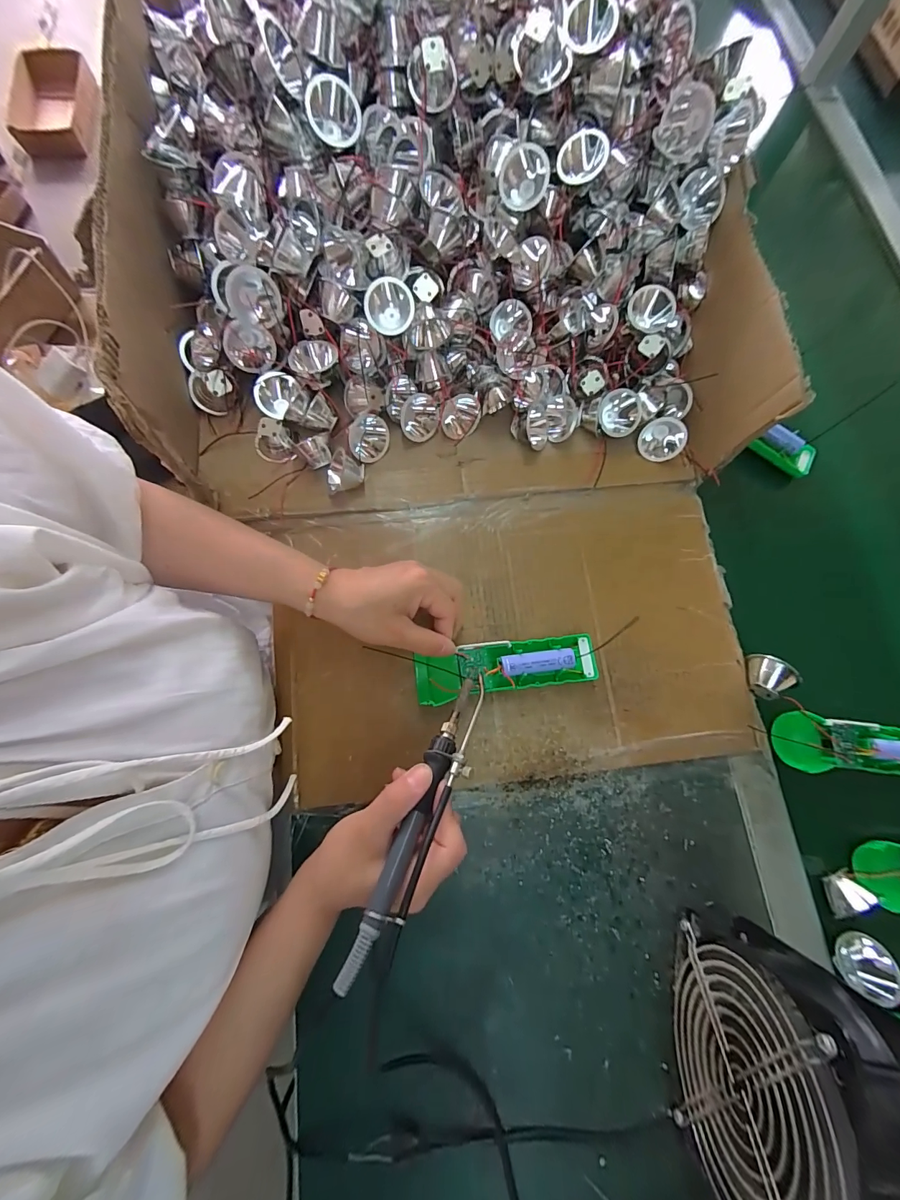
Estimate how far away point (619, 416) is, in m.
0.407
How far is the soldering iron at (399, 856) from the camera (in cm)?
27.9
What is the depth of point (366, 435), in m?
0.392
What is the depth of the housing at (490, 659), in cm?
35.2
